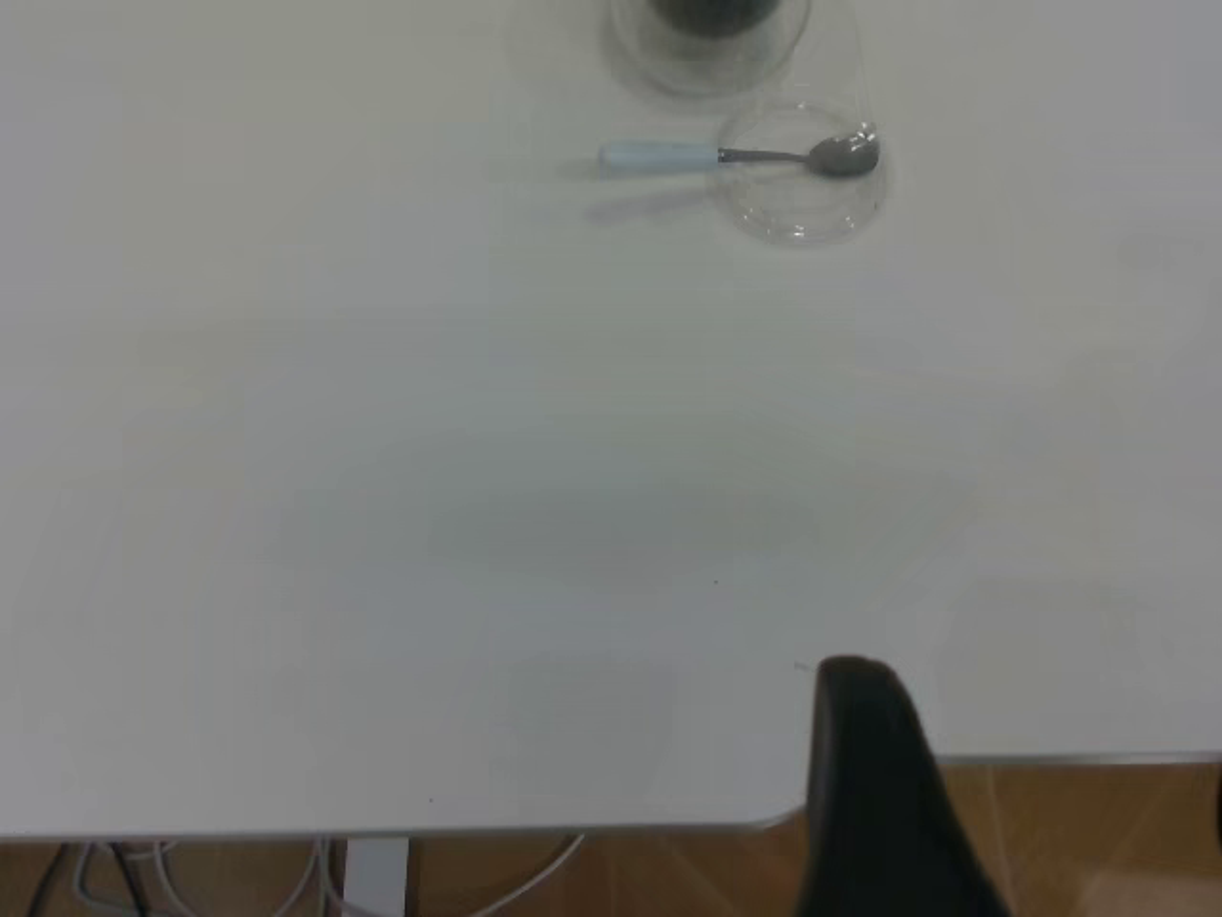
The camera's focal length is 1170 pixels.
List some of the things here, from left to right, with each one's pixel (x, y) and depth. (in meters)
1. clear glass cup: [684, 46], 0.582 m
2. clear glass saucer: [787, 203], 0.571 m
3. spoon with white handle: [852, 155], 0.580 m

